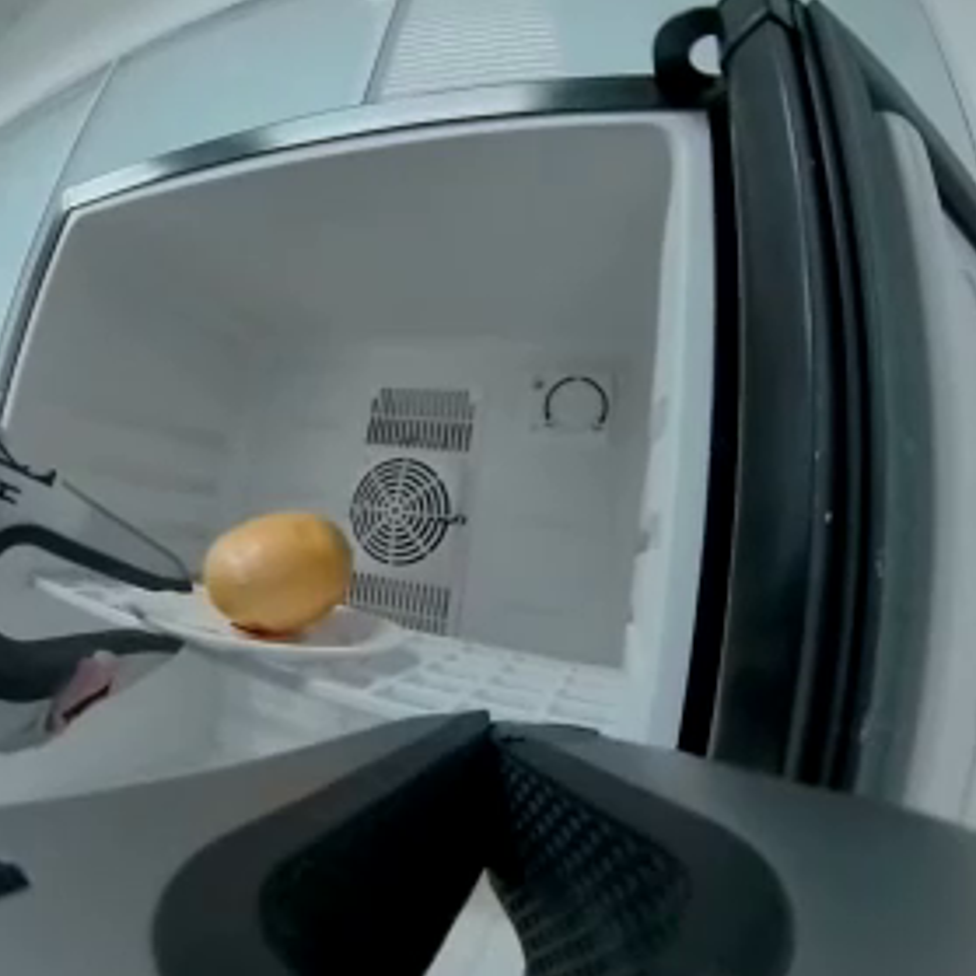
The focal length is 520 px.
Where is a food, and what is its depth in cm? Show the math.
Position in the image: (278, 575)
Edge pixels: (217, 603), (345, 539)
Span in the image = sqrt((345 - 217)^2 + (603 - 539)^2) = 143 px
Actual span ≈ 6.8 cm
Distance = focal length * actual span / span in the image = 520 * 6.8 / 143 = 24.7 cm
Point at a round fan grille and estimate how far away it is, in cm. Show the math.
Position in the image: (400, 505)
Edge pixels: (363, 475), (435, 547)
Span in the image = sqrt((435 - 363)^2 + (547 - 475)^2) = 102 px
Actual span ≈ 7.9 cm
Distance = focal length * actual span / span in the image = 520 * 7.9 / 102 = 40.3 cm
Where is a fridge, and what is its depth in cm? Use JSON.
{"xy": [673, 386], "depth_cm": 15.6}
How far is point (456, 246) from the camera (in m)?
0.266
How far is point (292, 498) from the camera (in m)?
0.416
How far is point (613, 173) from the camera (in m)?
0.193
